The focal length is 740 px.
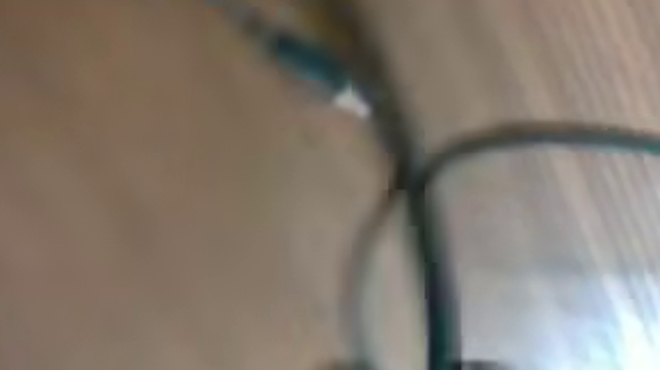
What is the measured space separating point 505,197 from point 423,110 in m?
0.043

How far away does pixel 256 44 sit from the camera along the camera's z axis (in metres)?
0.267

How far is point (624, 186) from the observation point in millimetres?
246

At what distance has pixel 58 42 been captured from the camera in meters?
0.294

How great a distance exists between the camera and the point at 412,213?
27.8 cm

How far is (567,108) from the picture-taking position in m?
0.241

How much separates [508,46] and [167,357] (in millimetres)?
211

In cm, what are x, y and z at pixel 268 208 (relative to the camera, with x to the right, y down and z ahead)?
(-2.3, 0.9, 29.7)

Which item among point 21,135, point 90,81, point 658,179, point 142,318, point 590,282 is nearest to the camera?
point 658,179

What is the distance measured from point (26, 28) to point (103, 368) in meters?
0.162

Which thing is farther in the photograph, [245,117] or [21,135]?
[21,135]

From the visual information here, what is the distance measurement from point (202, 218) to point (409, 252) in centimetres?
8.6

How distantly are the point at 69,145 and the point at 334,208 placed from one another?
0.113 m

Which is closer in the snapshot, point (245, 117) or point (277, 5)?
point (277, 5)

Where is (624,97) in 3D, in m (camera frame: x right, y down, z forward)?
(0.097, -0.029, 0.233)

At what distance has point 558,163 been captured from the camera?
0.251m

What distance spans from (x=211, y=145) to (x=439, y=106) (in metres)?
0.092

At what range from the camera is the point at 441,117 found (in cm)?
25.7

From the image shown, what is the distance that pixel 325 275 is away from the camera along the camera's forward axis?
0.993ft

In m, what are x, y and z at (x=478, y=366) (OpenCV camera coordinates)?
(0.060, 0.072, 0.299)

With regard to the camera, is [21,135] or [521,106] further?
[21,135]

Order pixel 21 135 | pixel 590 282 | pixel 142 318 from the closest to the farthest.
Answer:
pixel 590 282 → pixel 21 135 → pixel 142 318

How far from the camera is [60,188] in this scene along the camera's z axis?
0.326 meters
